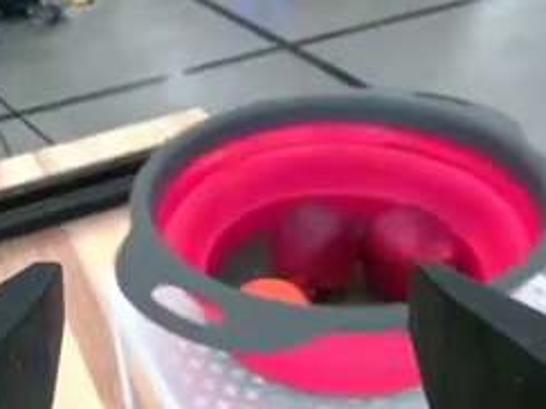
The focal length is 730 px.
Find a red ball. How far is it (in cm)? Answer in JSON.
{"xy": [410, 241], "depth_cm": 37.6}
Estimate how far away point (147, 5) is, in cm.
428.8
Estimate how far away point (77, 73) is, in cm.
347.1
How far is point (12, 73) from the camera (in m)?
3.55
